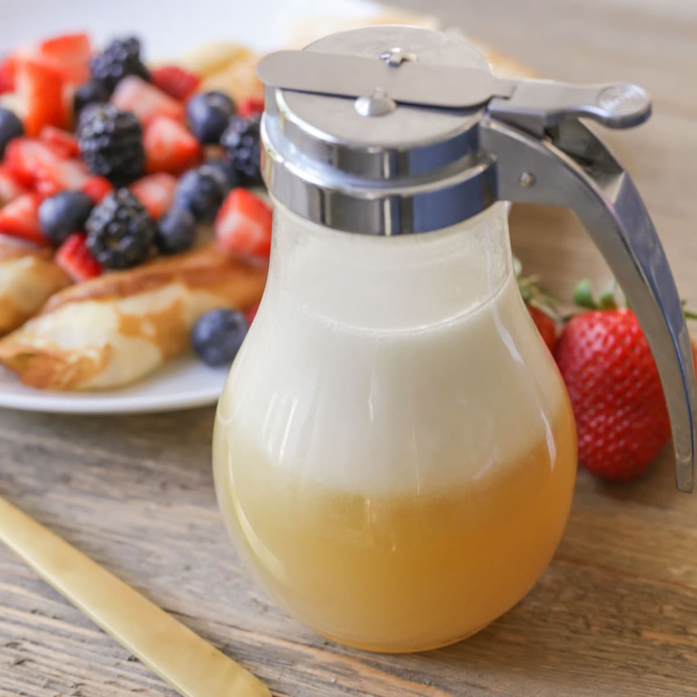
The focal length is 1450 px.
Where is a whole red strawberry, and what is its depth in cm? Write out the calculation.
Pixel: (613, 391)
Opposite edges: (600, 301), (631, 478)
Size in pixels = √((631 − 600)² + (478 − 301)²) = 180 px
Actual size ≈ 4.4 cm
Distance = focal length × actual size / size in pixels = 1450 × 4.4 / 180 = 35.4 cm
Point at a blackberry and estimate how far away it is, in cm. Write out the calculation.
Pixel: (111, 143)
Opposite edges: (91, 104), (131, 181)
Size in pixels = √((131 − 91)² + (181 − 104)²) = 87 px
Actual size ≈ 2.7 cm
Distance = focal length × actual size / size in pixels = 1450 × 2.7 / 87 = 45.0 cm
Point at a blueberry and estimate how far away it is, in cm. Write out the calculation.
Pixel: (219, 336)
Opposite edges: (200, 358), (239, 311)
Size in pixels = √((239 − 200)² + (358 − 311)²) = 61 px
Actual size ≈ 1.7 cm
Distance = focal length × actual size / size in pixels = 1450 × 1.7 / 61 = 40.4 cm
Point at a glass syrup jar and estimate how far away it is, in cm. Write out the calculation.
Pixel: (418, 336)
Opposite edges: (380, 649), (456, 39)
Size in pixels = √((456 − 380)² + (649 − 39)²) = 615 px
Actual size ≈ 12.0 cm
Distance = focal length × actual size / size in pixels = 1450 × 12.0 / 615 = 28.3 cm
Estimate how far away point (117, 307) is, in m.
0.409
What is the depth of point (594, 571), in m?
0.338
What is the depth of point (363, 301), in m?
0.279
